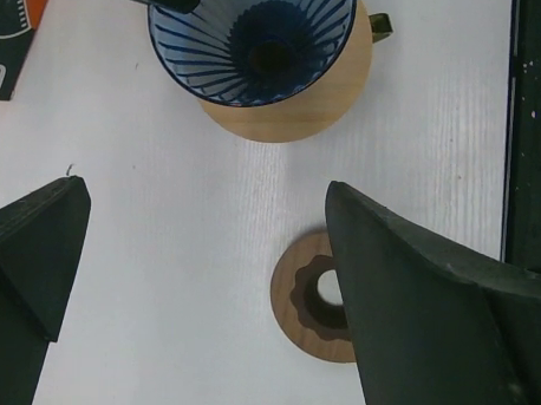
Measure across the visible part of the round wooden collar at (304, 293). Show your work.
Actual size ≈ 8.9 cm
Edges: (293, 243), (319, 358)
Apparent size = √((319 - 293)² + (358 - 243)²) = 118 px
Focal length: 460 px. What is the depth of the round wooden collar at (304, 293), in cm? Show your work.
Distance from the camera = focal length · actual size / apparent size = 460 · 8.9 / 118 = 34.7 cm
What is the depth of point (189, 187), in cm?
40.7
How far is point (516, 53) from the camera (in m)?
0.339
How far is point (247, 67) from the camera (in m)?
0.290
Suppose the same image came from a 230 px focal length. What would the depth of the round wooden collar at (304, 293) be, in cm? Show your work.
Distance from the camera = focal length · actual size / apparent size = 230 · 8.9 / 118 = 17.3 cm
